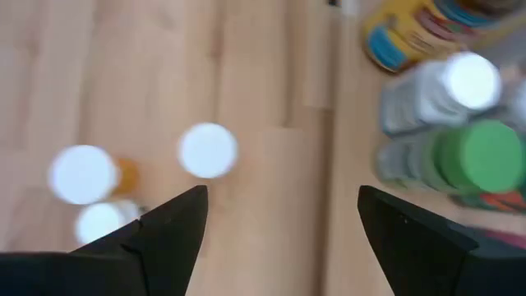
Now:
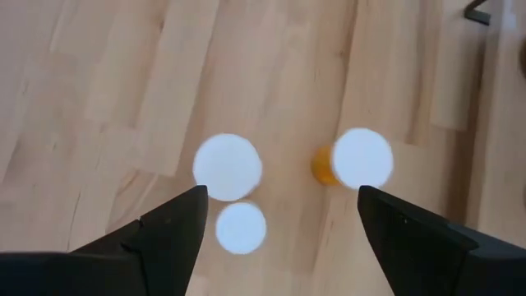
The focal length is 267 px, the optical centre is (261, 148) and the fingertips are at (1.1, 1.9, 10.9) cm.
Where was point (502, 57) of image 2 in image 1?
[344, 41]
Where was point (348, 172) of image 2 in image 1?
[196, 164]
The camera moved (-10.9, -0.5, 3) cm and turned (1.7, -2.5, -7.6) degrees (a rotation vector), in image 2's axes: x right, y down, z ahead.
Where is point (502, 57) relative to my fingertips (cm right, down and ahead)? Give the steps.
In image 1: (344, 41)
Lens distortion: small
Without the rotation = (344, 41) rotated by (-1.7, 2.5, 7.6) degrees = (369, 61)
Shift in x = 369 − 502 = -133 px
Pixels from centre = 369 − 261 = 108 px
Depth = (focal length × move right − pixels from centre × move ahead) / shift = (267 × (-10.9) − 108 × 3) / (-133) = (-2910.3 − 324) / (-133) = -3234.3 / (-133) = 24.3 cm
Right of the camera ≈ 22.2 cm
Down from the camera ≈ -8.4 cm
From the fingertips = (right, down, depth) − fingertips = (22.2, -8.4, 24.3) − (1.1, 1.9, 10.9) = (21.1, -10.3, 13.4) cm
Between the fingers? no
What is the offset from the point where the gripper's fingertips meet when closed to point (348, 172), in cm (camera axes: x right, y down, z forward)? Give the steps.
In image 1: (196, 164)
Lens distortion: small
Without the rotation = (196, 164) rotated by (-1.7, 2.5, 7.6) degrees = (206, 164)
Shift in x = 206 − 348 = -142 px
Pixels from centre = 206 − 261 = -55 px
Depth = (focal length × move right − pixels from centre × move ahead) / shift = (267 × (-10.9) − (-55) × 3) / (-142) = (-2910.3 − (-165)) / (-142) = -2745.3 / (-142) = 19.3 cm
Right of the camera = (x − centre x) × depth / focal length = (348 − 261) × 19.3 / 267 = 6.3 cm
Down from the camera = (y − centre y) × depth / focal length = (172 − 148) × 19.3 / 267 = 1.7 cm
From the fingertips = (right, down, depth) − fingertips = (6.3, 1.7, 19.3) − (1.1, 1.9, 10.9) = (5.2, -0.2, 8.4) cm
Between the fingers? no
